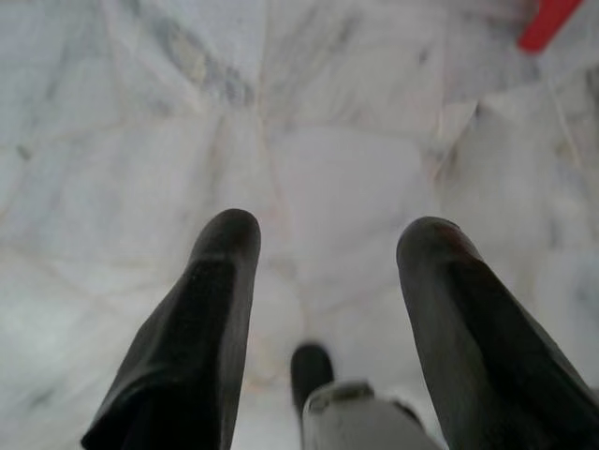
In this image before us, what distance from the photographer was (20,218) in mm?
665

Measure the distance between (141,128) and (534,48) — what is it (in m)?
0.851

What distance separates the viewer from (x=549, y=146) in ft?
2.641

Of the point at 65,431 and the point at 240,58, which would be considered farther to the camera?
the point at 240,58

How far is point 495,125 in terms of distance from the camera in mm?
799

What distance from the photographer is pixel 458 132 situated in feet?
2.554

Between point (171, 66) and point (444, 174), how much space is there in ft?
1.889

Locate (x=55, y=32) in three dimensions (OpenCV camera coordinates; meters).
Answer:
(-0.496, -0.392, 0.763)

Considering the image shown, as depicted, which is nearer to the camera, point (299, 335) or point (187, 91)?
point (299, 335)

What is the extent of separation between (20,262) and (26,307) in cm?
8.0

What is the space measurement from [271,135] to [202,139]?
0.130 metres

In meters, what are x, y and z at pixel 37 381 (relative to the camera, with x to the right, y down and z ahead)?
(-0.427, 0.247, 0.615)

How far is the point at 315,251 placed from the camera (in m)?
0.685

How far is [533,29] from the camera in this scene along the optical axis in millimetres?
811

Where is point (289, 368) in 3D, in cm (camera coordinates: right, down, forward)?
(-2.2, 23.7, 63.9)

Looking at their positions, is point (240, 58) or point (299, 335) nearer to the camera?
point (299, 335)

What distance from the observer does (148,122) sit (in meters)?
0.717

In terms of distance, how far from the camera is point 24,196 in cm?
67.3

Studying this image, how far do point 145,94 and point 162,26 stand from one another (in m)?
0.155

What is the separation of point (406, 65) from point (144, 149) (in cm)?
56.0

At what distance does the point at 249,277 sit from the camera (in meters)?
0.091
